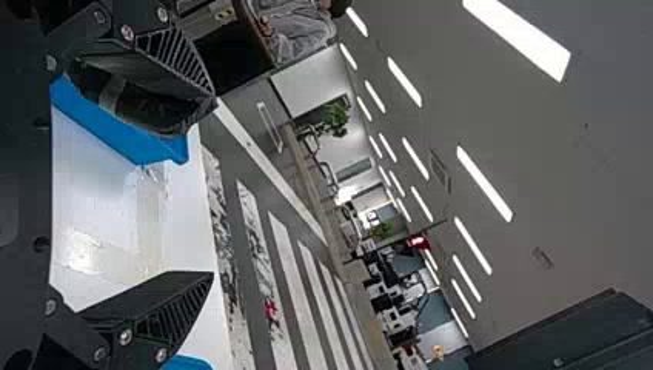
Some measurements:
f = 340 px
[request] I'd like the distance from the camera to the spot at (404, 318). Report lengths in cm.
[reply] Roughly 931.4 centimeters
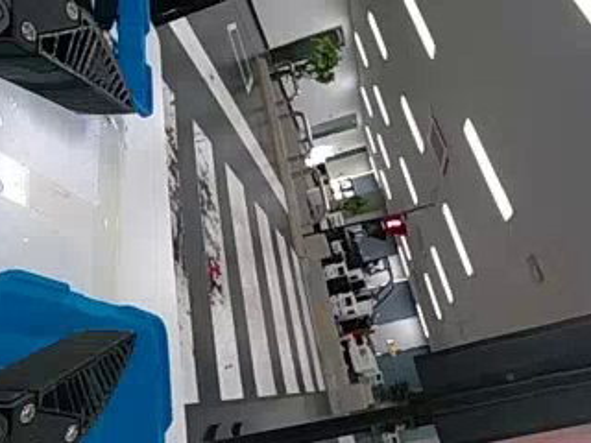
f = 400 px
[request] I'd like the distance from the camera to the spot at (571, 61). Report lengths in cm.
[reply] Roughly 269.7 centimeters
